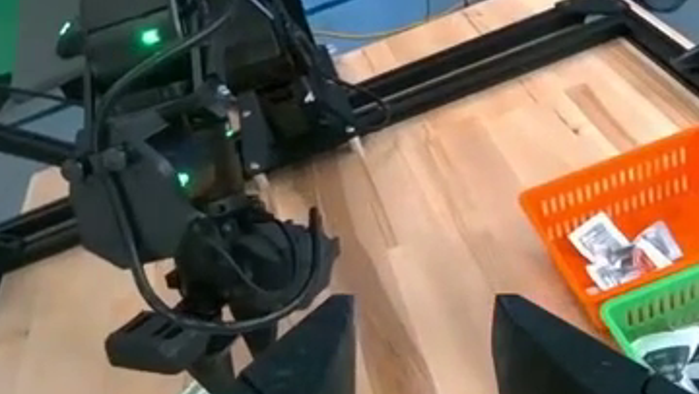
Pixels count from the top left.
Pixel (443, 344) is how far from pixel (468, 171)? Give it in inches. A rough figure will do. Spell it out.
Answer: seven inches
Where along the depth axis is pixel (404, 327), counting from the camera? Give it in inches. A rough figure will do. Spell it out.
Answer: nineteen inches
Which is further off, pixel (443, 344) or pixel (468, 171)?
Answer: pixel (468, 171)
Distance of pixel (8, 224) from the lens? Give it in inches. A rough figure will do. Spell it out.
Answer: twenty-eight inches
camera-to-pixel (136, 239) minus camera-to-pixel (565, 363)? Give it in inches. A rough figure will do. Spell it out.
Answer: ten inches
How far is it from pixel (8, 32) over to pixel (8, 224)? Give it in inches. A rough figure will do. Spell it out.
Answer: one hundred fifteen inches
